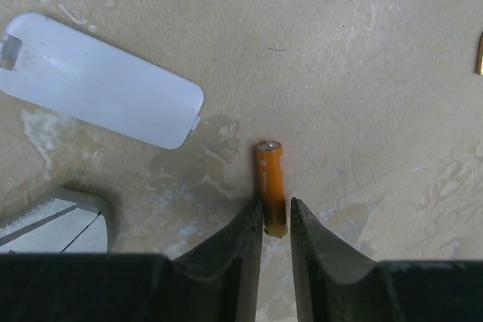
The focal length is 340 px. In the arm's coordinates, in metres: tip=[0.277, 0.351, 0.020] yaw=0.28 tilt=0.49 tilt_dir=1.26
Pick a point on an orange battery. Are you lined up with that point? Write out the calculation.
Orange battery: at (268, 148)
Going straight down, the gripper lands at: (274, 205)
Gap right in the image ≈ -0.002 m
Gap up in the image ≈ 0.028 m
Image right, in the arm's axes = (cos(yaw), sin(yaw)) = (cos(0.28), sin(0.28)) = (0.961, 0.276)
Image up, in the arm's axes = (-sin(yaw), cos(yaw)) = (-0.276, 0.961)
Move = gap right × image right + gap up × image up = -0.002 × (0.961, 0.276) + 0.028 × (-0.276, 0.961) = (-0.010, 0.026) m
Target = tip + move = (0.277, 0.351) + (-0.010, 0.026) = (0.267, 0.377) m
Length of the move = √((-0.010)² + 0.026²) = 0.028 m
Lined up (within 0.02 m)? 0.028 ≥ 0.02, so no
